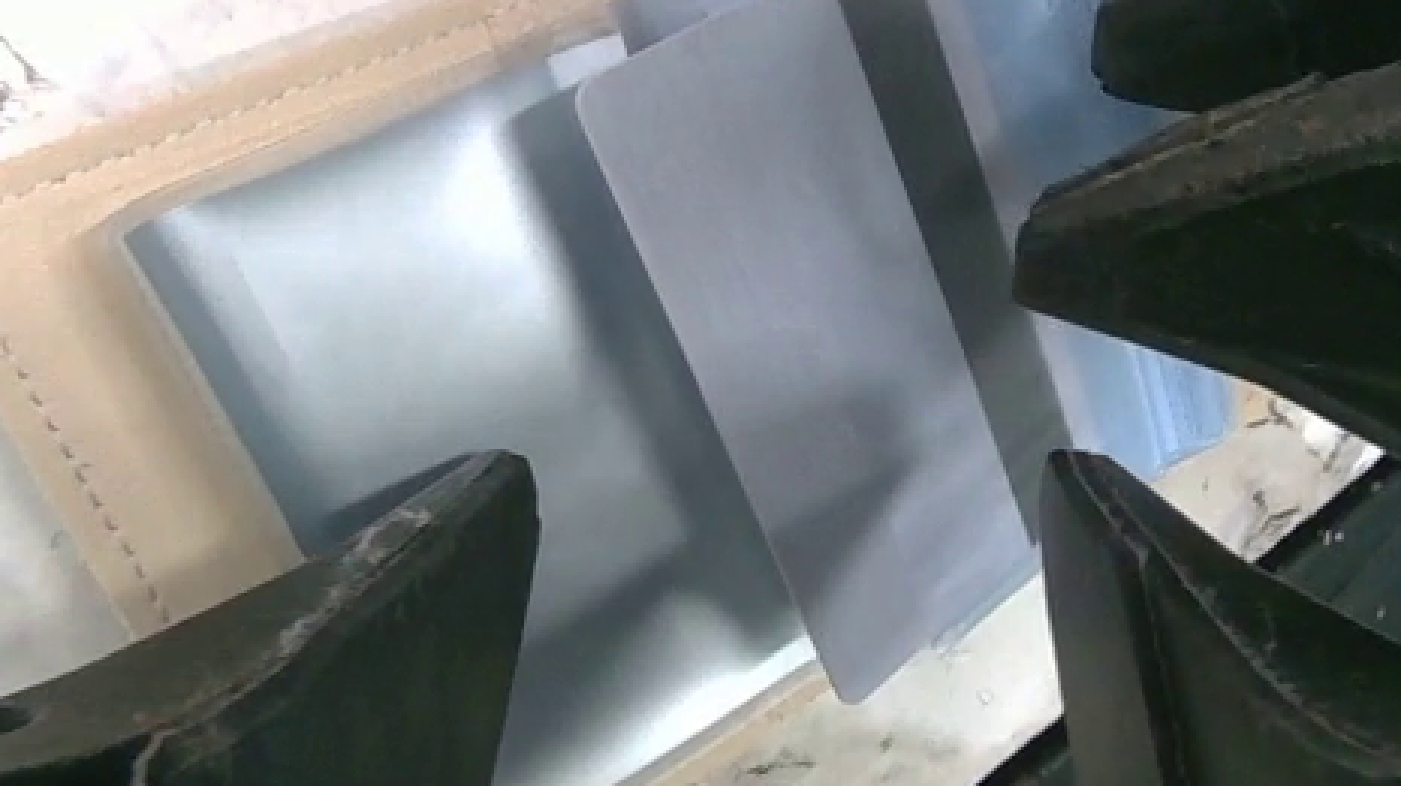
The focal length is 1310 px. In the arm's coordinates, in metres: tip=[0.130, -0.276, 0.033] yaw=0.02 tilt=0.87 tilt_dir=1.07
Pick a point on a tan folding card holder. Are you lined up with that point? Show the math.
Tan folding card holder: pixel (76, 359)
Going straight down, the gripper lands at: (758, 464)
Offset right in the picture ≈ -0.069 m
Offset up in the picture ≈ 0.017 m
Picture right, in the arm's axes = (cos(yaw), sin(yaw)) = (cos(0.02), sin(0.02)) = (1.000, 0.020)
Picture up, in the arm's axes = (-sin(yaw), cos(yaw)) = (-0.020, 1.000)
Move = offset right × picture right + offset up × picture up = -0.069 × (1.000, 0.020) + 0.017 × (-0.020, 1.000) = (-0.069, 0.016) m
Target = tip + move = (0.130, -0.276) + (-0.069, 0.016) = (0.061, -0.260) m
Length of the move = √((-0.069)² + 0.016²) = 0.071 m
Lined up (within 0.02 m)? 0.071 ≥ 0.02, so no
